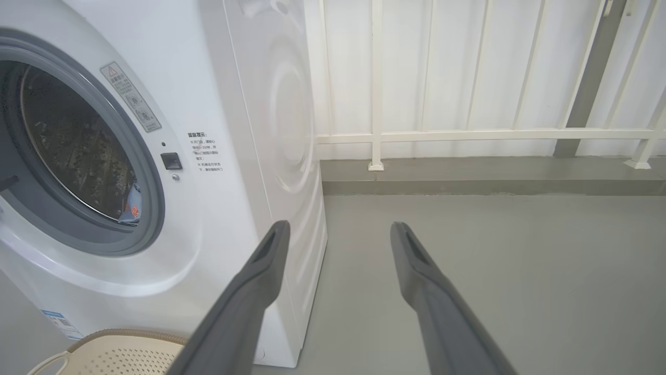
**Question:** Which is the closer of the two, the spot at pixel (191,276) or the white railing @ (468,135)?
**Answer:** The spot at pixel (191,276).

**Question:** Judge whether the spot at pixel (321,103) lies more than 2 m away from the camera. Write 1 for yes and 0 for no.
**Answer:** 0

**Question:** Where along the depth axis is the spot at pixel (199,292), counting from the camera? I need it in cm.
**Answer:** 42.3 cm.

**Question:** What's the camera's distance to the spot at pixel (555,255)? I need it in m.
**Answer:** 0.751 m.

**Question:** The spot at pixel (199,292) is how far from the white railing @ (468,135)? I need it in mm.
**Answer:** 1176 mm.

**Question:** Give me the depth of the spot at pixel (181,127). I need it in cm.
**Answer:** 27.9 cm.

